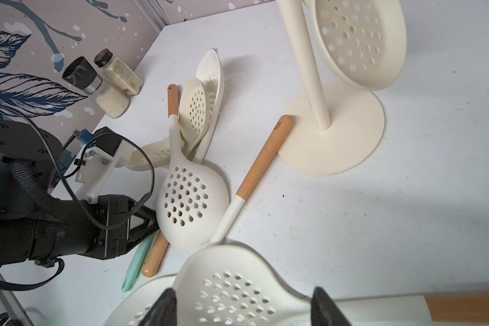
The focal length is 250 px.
### Side of the wooden-handled skimmer near 230,307 with respect to the end effector: left or right?
left

### Tell me how much farther the gripper must advance to line up with the wooden-handled skimmer near 230,307. (in m)
0.100

### Relative to the claw's center line in the wrist camera, how far up or down is the wooden-handled skimmer near 230,307 in m? Count up as positive.
-0.153

